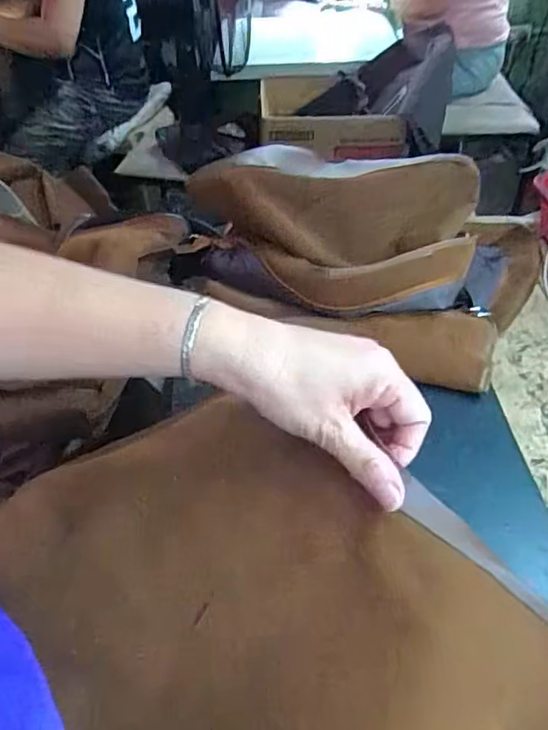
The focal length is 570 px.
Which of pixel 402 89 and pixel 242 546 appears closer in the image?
pixel 242 546

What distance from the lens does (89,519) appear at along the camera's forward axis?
0.361 meters

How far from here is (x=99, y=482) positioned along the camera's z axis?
0.392 metres

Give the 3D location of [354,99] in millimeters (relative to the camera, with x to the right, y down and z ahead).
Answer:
(218, -728, 1557)

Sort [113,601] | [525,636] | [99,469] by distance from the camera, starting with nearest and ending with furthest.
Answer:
[525,636], [113,601], [99,469]

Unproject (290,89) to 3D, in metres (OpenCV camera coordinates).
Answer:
(0.044, -0.786, 1.615)

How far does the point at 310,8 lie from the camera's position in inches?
80.57

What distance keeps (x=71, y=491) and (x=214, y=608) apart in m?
0.139

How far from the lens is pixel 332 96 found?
1.583 meters

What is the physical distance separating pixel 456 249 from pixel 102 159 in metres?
1.849

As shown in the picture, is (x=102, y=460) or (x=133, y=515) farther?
(x=102, y=460)

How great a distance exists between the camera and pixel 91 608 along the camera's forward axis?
33.3cm

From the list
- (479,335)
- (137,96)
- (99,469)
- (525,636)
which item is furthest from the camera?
(137,96)

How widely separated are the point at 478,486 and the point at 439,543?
0.198 metres

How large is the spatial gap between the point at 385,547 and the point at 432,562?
0.96 inches

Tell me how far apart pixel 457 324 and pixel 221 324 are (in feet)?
1.060

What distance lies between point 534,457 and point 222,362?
0.345 m

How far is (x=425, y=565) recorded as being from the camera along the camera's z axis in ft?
0.974

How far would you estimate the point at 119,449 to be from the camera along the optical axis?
0.430 metres

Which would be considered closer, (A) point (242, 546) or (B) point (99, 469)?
(A) point (242, 546)

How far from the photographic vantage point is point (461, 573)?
0.301 meters

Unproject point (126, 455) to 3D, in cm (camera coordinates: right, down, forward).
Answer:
(-10.8, 6.6, 41.6)

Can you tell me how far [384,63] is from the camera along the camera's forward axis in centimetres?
156.1
